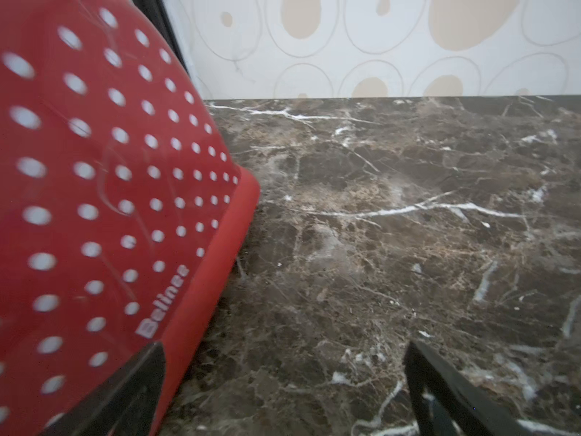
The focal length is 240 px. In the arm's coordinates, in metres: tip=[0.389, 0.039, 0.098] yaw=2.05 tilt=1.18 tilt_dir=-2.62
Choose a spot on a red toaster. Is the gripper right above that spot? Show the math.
Red toaster: pixel (71, 189)
Spot straight below the gripper: (297, 392)
Gap right in the image ≈ -0.087 m
Gap up in the image ≈ 0.052 m
Image right, in the arm's axes = (cos(yaw), sin(yaw)) = (cos(2.05), sin(2.05)) = (-0.461, 0.887)
Image up, in the arm's axes = (-sin(yaw), cos(yaw)) = (-0.887, -0.461)
Move = gap right × image right + gap up × image up = -0.087 × (-0.461, 0.887) + 0.052 × (-0.887, -0.461) = (-0.006, -0.101) m
Target = tip + move = (0.389, 0.039) + (-0.006, -0.101) = (0.383, -0.062) m
Length of the move = √((-0.006)² + (-0.101)²) = 0.101 m
Lined up (within 0.02 m)? 0.101 ≥ 0.02, so no
